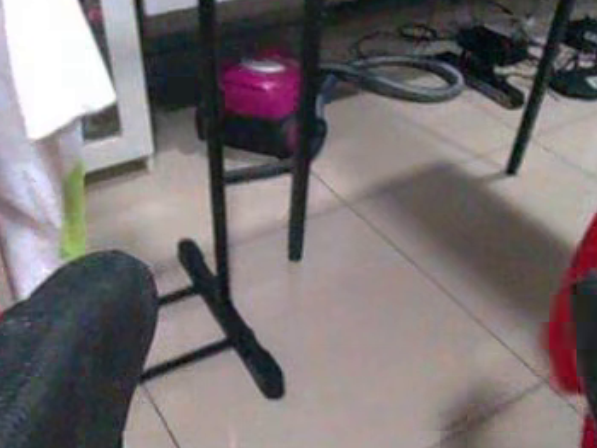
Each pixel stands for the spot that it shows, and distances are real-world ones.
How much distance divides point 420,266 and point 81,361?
118.7 cm

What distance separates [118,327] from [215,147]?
866 millimetres

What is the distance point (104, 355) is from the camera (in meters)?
0.080

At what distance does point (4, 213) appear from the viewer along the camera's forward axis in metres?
0.749

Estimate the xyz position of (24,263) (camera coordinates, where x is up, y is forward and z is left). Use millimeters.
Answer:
(-46, 796, 312)

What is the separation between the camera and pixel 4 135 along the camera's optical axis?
2.188 ft

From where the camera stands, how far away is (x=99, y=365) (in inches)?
3.10

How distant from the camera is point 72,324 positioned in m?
0.076

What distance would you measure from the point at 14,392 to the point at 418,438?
0.960 meters

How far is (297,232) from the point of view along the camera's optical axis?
120.6cm

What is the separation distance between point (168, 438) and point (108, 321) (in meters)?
0.933

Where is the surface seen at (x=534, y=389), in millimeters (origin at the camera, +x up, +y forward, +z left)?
(-249, 1028, -354)

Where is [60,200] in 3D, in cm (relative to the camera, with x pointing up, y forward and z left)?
(2.5, 76.4, 26.0)

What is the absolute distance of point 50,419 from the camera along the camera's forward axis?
0.066 metres

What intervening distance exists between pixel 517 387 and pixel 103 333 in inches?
40.92

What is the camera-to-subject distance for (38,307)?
0.261 feet

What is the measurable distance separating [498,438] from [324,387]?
257 mm

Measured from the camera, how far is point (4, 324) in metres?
0.076
